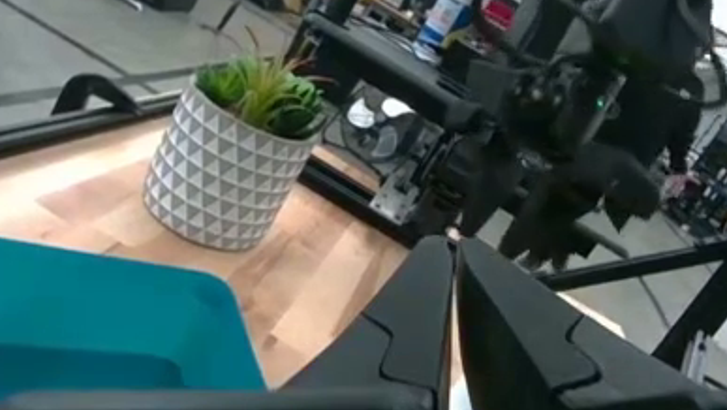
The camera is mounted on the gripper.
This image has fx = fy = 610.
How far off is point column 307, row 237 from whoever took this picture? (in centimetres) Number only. 70.0
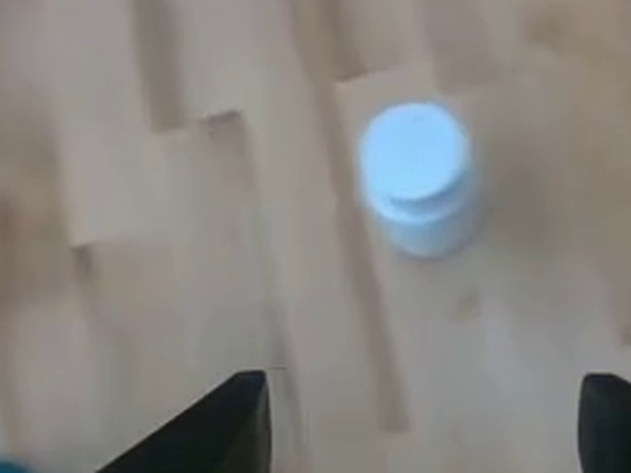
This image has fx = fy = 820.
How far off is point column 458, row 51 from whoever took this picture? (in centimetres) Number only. 35.8
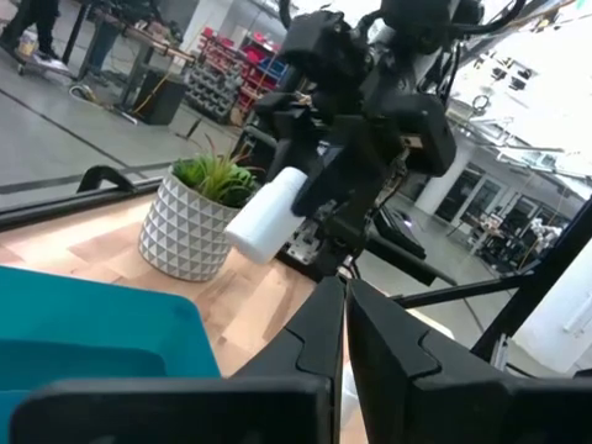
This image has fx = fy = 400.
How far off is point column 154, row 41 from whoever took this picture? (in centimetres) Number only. 405.1
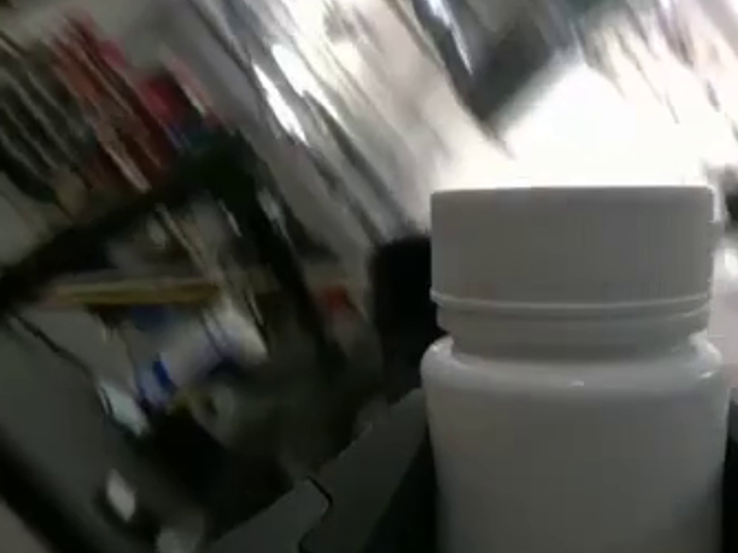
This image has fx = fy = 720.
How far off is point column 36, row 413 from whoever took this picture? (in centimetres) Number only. 90.3
